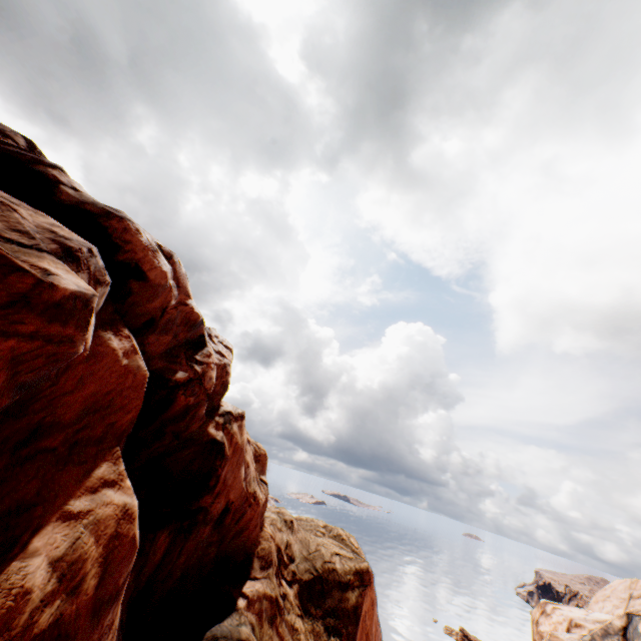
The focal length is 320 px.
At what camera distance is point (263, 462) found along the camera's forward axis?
1947cm

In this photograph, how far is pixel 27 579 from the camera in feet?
14.1

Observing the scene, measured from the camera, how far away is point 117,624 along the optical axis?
251 inches

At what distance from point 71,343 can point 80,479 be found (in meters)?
3.21

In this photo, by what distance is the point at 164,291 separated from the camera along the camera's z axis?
870cm

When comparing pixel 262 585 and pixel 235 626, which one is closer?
pixel 235 626

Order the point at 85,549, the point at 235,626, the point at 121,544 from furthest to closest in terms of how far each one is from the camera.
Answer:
1. the point at 235,626
2. the point at 121,544
3. the point at 85,549

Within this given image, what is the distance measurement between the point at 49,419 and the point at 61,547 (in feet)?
6.52

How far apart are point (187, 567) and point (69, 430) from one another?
28.0 feet

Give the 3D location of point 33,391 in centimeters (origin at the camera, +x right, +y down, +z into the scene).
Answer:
(-445, 109, 496)

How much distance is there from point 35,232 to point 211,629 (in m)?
12.0

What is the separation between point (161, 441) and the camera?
10188mm

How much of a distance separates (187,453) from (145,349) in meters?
3.89

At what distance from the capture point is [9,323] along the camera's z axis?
3.46 meters

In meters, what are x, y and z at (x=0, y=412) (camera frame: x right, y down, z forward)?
(-4.49, 1.29, 4.50)

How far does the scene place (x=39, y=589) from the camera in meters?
4.41

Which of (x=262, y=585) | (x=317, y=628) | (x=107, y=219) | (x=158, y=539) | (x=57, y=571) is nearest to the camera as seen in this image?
(x=57, y=571)

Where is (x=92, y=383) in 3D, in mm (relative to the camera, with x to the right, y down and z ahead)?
(-4282, 1176, 6023)

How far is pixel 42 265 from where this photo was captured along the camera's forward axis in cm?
392

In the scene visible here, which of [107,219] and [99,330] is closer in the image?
[99,330]

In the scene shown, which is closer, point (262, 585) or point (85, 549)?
point (85, 549)

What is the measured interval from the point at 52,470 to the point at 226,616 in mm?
8965

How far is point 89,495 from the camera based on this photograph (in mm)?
5832
